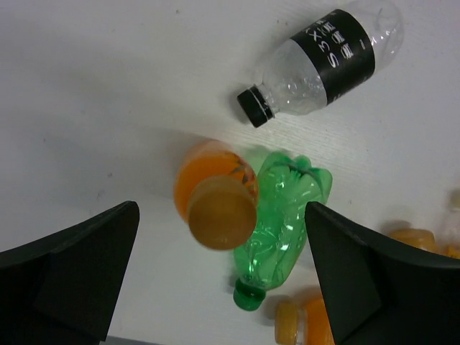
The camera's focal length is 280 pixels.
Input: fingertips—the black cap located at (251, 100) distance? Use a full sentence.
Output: Measured at the fingertips, my distance to the black cap located at (251, 100) is 0.106 m.
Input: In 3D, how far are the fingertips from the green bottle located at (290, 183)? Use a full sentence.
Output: The distance separating the green bottle located at (290, 183) from the fingertips is 0.087 m.
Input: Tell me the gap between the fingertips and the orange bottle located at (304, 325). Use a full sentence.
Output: From the end effector fingertips to the orange bottle located at (304, 325) it is 0.194 m.
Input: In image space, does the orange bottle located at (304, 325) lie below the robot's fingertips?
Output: Yes.
